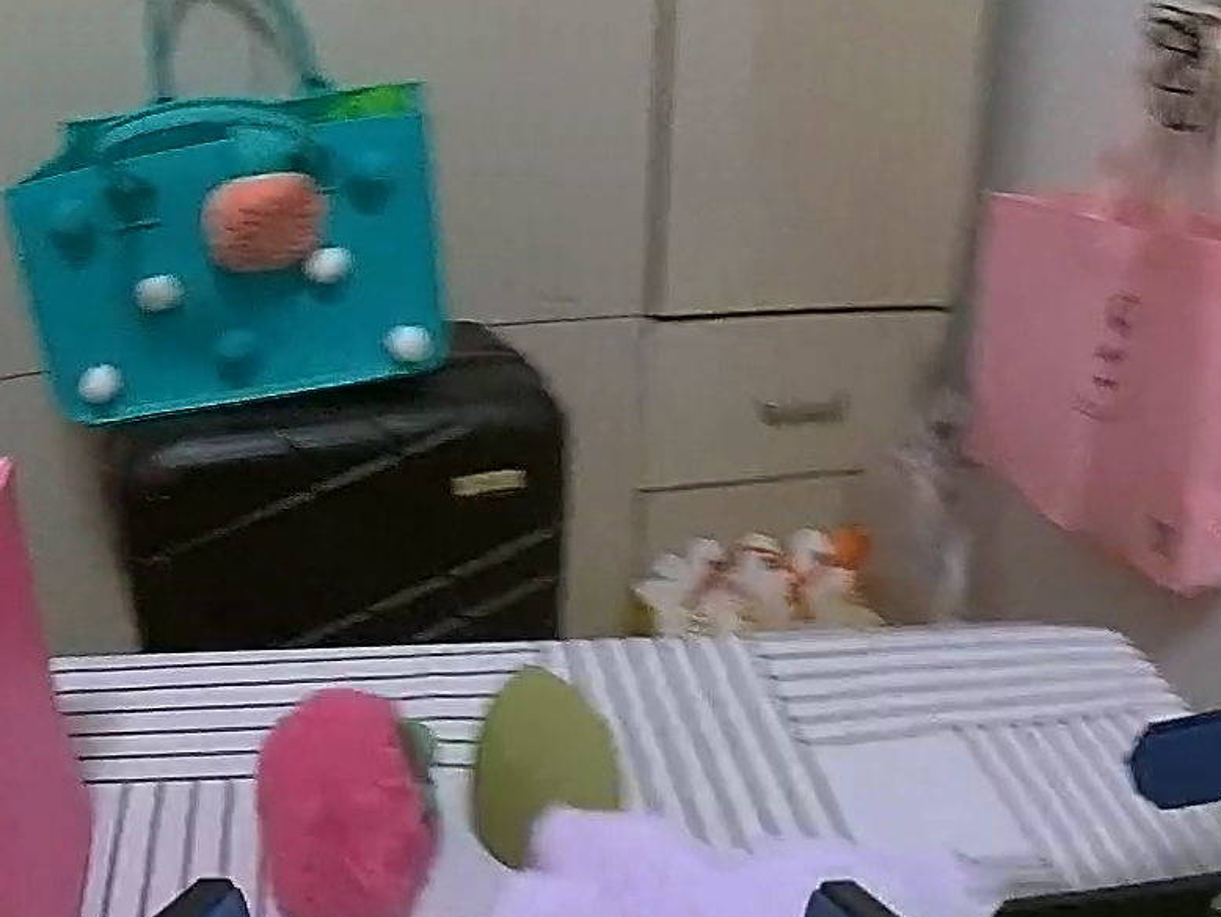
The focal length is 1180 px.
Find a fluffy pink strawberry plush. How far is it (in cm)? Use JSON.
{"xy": [341, 767], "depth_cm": 25.6}
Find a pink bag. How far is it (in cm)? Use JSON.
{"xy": [1116, 306], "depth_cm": 79.9}
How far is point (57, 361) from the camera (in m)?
0.775
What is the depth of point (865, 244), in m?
1.084
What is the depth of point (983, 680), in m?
0.372
